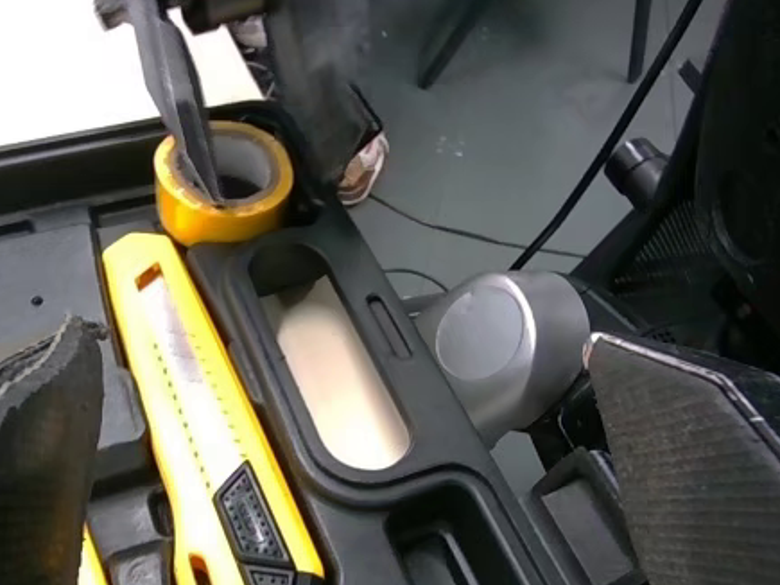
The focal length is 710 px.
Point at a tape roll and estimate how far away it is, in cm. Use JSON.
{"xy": [257, 176], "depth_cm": 24.5}
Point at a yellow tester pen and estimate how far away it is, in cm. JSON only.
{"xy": [250, 569], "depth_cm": 17.9}
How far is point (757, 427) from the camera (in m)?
0.067
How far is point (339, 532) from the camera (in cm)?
19.3
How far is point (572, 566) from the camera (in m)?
0.182
